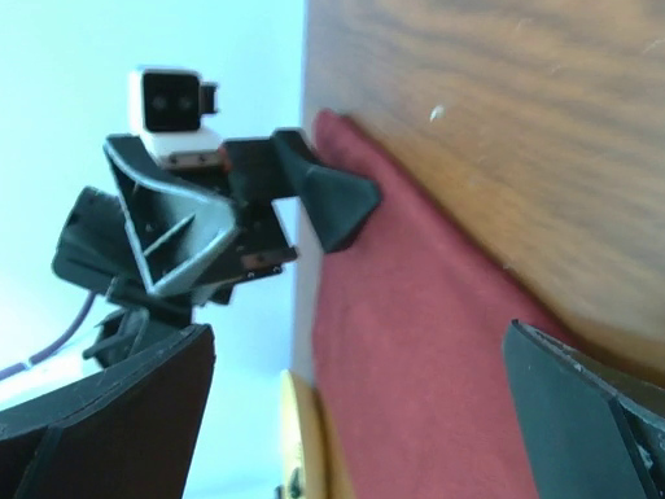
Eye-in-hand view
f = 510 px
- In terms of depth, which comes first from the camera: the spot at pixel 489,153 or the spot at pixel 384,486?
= spot at pixel 489,153
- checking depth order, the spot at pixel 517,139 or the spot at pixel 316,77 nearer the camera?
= spot at pixel 517,139
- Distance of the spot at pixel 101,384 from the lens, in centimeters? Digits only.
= 9.8
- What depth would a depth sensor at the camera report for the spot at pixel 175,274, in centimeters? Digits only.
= 27.4
